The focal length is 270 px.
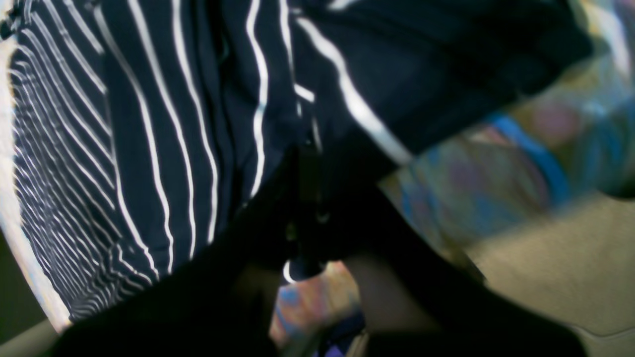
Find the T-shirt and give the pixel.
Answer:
(148,124)

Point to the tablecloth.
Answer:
[471,173]

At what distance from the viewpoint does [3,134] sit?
14.09 inches
